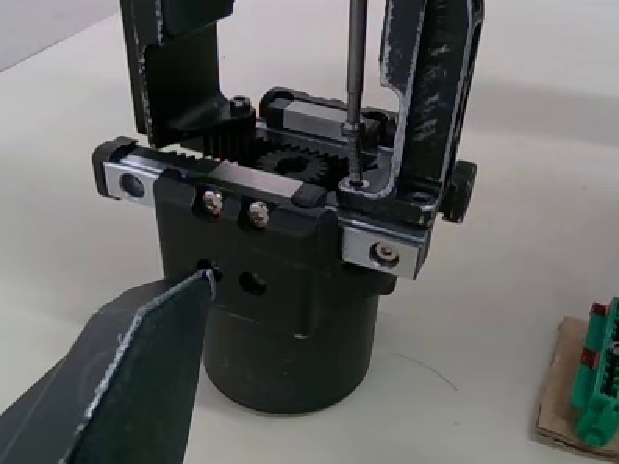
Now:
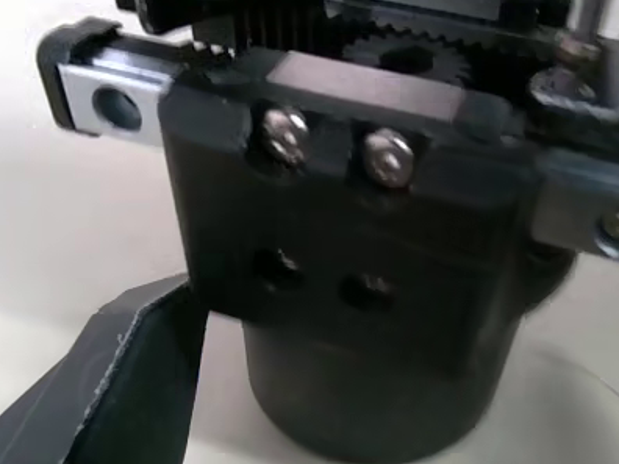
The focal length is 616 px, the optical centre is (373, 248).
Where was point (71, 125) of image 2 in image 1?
[106, 193]
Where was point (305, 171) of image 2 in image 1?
[220, 218]
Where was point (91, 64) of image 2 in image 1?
[120, 162]
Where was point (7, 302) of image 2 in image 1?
[45, 307]
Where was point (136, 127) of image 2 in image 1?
[141, 195]
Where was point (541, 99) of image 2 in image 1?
[340, 187]
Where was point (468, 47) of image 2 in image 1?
[330, 158]
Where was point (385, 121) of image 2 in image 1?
[258, 196]
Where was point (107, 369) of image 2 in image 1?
on the gripper
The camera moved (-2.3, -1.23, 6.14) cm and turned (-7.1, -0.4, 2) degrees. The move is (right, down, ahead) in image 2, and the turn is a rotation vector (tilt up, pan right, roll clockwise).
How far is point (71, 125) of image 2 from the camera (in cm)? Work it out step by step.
Match in image 1: (106, 193)
Lens distortion: small
Corrected for the turn = (106, 193) rotated by (7.1, 0.4, -2) degrees = (103, 125)
Shift in x = 103 - 71 = 32 px
Pixels from centre = 103 - 373 = -270 px
Depth = (focal length · move right - pixels from centre · move ahead) / shift = (616 · (-2.3) - (-270) · 6.14) / 32 = (-1416.8 - (-1657.8)) / 32 = 241 / 32 = 7.5 cm
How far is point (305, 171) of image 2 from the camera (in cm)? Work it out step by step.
Match in image 1: (220, 218)
Lens distortion: small
Corrected for the turn = (220, 218) rotated by (7.1, 0.4, -2) degrees = (220, 146)
Shift in x = 220 - 305 = -85 px
Pixels from centre = 220 - 373 = -153 px
Depth = (focal length · move right - pixels from centre · move ahead) / shift = (616 · (-2.3) - (-153) · 6.14) / (-85) = (-1416.8 - (-939.42)) / (-85) = -477.38 / (-85) = 5.6 cm
